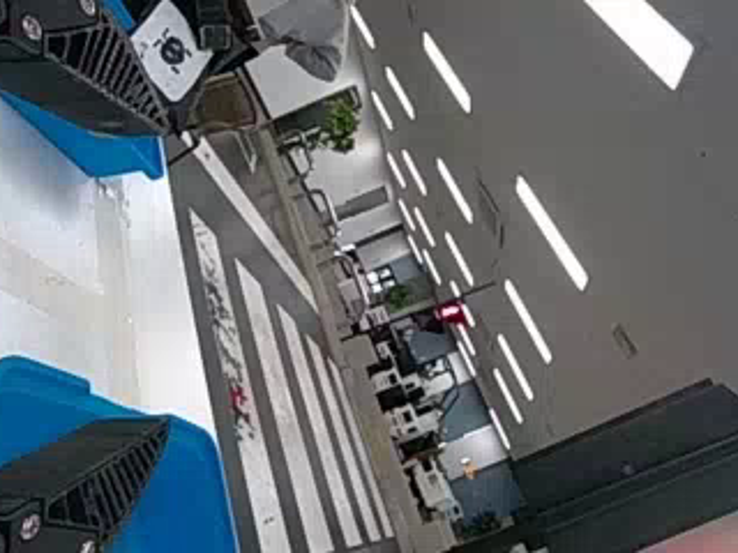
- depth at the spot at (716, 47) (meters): 2.24
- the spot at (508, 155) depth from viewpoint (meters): 4.99
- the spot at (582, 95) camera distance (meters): 3.38
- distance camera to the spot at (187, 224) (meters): 3.22
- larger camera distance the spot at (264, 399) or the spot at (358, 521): spot at (358, 521)
